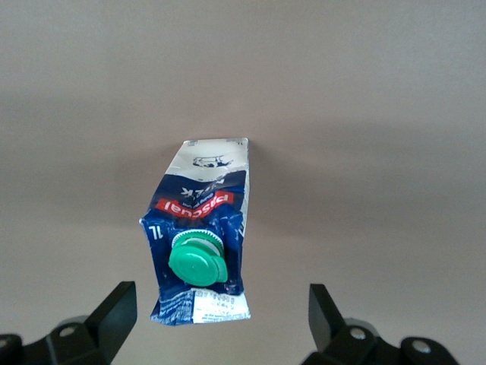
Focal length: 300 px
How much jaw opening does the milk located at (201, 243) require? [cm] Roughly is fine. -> Around 6 centimeters
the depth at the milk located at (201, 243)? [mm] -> Around 162 millimeters
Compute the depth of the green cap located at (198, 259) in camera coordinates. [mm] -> Around 162 millimeters
